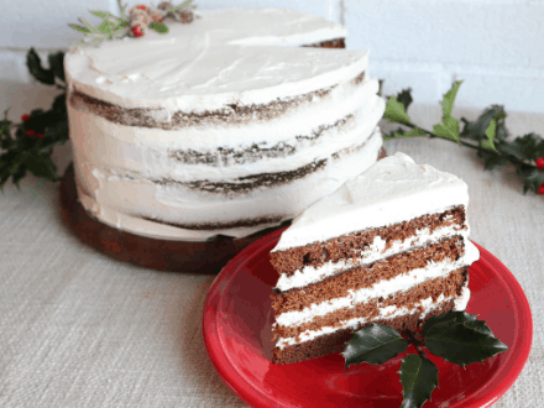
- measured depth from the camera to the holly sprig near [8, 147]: 64 centimetres
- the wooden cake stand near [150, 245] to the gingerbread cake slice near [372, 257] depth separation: 7 centimetres
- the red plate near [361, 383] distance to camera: 45 centimetres
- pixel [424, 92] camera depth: 77 centimetres
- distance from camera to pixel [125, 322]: 52 centimetres
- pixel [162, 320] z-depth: 52 centimetres
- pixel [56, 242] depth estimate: 59 centimetres
